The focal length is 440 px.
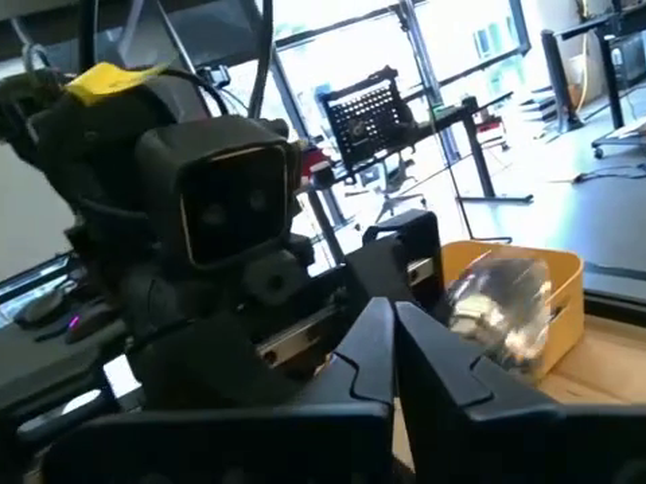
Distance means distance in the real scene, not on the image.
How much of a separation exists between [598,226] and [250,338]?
267.8 cm

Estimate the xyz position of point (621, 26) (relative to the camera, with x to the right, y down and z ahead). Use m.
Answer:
(1.919, -1.395, 2.630)

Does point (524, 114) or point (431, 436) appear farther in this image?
point (524, 114)

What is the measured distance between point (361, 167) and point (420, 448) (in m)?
2.415

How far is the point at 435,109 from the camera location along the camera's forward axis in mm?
2827

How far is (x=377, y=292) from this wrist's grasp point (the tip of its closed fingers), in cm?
5.1

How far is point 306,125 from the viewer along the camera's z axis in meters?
3.705

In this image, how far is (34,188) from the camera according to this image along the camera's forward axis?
2.716 meters

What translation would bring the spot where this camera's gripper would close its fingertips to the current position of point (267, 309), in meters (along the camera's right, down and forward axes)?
(-0.041, 0.008, 0.063)

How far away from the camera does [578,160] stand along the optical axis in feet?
10.930

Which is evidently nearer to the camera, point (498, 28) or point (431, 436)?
point (431, 436)

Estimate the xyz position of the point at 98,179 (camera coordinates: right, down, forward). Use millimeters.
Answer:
(-96, -27, 194)

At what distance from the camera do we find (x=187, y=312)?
0.161 m

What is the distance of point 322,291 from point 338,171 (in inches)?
90.59

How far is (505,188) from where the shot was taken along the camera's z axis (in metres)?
3.403

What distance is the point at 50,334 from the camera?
0.971 meters

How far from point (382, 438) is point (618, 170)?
3.543 metres

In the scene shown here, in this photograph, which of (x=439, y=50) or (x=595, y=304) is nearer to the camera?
(x=595, y=304)

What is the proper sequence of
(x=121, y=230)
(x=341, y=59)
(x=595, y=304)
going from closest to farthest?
(x=121, y=230) → (x=595, y=304) → (x=341, y=59)

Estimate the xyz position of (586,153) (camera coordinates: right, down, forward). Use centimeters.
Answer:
(215.5, -72.4, 338.4)

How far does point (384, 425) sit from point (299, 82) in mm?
3865

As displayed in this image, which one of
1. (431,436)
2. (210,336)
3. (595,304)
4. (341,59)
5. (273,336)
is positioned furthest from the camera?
(341,59)

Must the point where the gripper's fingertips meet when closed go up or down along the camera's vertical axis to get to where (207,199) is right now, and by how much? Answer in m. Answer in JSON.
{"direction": "up", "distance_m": 0.034}

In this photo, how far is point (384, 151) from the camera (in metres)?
2.461

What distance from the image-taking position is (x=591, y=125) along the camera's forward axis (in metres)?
3.923

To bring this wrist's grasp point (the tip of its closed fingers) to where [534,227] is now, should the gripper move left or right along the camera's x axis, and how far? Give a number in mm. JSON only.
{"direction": "right", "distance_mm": 1311}

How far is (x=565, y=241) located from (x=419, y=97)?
236.3 centimetres
